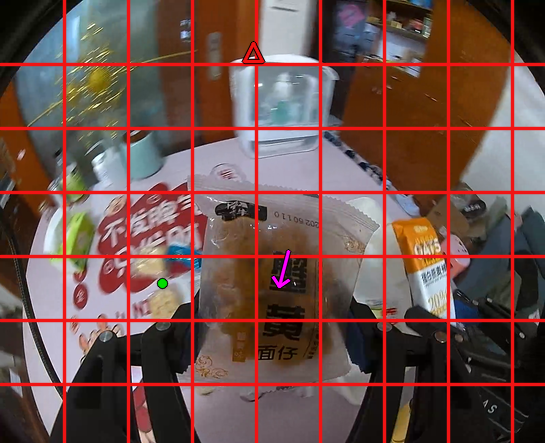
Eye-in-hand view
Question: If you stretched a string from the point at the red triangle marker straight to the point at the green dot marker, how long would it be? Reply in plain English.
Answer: Approximately 66 cm.

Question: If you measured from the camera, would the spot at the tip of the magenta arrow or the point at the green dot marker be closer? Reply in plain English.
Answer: The spot at the tip of the magenta arrow is closer to the camera.

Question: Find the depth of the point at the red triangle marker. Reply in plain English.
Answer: It's about 45 cm away.

